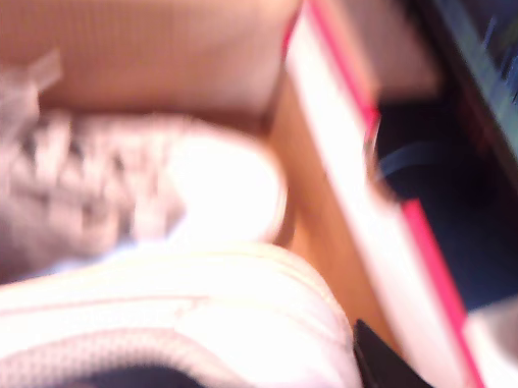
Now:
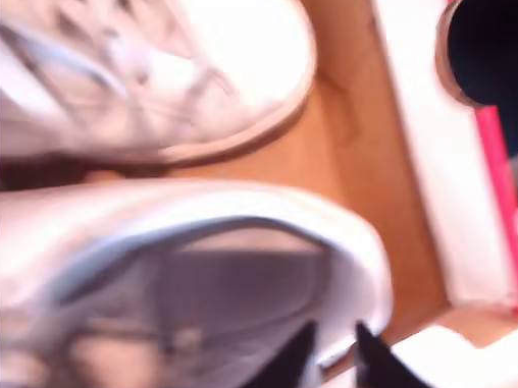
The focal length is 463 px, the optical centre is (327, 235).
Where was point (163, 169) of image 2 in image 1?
hidden
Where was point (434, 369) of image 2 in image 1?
out of view
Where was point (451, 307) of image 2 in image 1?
out of view
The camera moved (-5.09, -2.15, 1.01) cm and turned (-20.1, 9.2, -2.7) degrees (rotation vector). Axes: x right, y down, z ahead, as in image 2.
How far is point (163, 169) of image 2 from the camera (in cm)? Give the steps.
Match in image 1: hidden, so can't triangulate
Depth ≈ 22.7 cm
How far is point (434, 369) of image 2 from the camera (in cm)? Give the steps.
Match in image 1: out of view, so can't triangulate
Depth ≈ 31.0 cm
